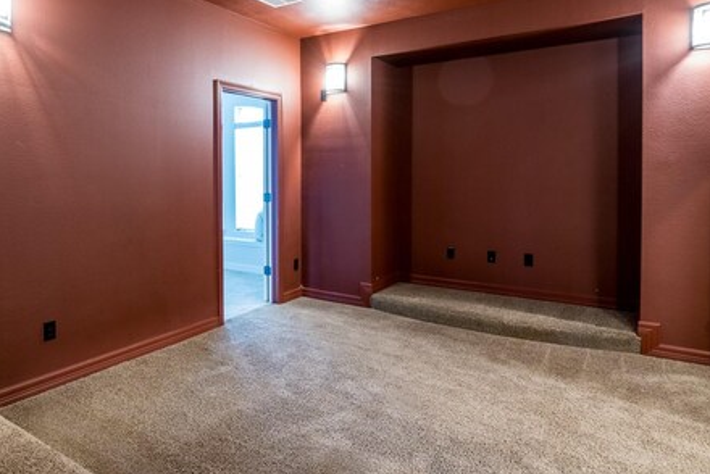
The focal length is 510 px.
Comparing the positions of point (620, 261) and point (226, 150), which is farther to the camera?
point (226, 150)

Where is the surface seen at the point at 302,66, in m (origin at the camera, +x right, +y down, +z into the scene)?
(-0.54, -1.73, 5.01)

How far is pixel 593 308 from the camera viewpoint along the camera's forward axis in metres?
4.62

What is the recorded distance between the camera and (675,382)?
3359 mm

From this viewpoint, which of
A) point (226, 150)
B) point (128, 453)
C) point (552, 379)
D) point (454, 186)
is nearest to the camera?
point (128, 453)

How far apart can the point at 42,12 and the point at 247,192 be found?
4.02 m

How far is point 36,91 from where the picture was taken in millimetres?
2739

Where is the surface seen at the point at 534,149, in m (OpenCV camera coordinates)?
(1.64, -0.82, 4.83)

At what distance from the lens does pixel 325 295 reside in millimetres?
5120

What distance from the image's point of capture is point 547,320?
420cm

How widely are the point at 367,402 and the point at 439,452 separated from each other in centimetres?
59

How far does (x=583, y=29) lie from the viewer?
402 cm

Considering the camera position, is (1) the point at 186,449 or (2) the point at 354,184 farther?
(2) the point at 354,184

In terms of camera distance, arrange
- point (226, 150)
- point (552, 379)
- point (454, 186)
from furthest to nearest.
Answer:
point (226, 150), point (454, 186), point (552, 379)

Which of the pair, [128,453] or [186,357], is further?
[186,357]

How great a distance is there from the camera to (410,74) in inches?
209

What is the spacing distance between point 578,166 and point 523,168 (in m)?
0.46

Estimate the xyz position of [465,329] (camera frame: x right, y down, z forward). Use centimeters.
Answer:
(90, 76, 437)

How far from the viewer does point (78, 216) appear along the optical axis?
3031 millimetres

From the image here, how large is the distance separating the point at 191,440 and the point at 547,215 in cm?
371

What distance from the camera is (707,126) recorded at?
11.6ft

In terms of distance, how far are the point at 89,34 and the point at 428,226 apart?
141 inches

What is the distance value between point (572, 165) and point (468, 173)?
914 millimetres
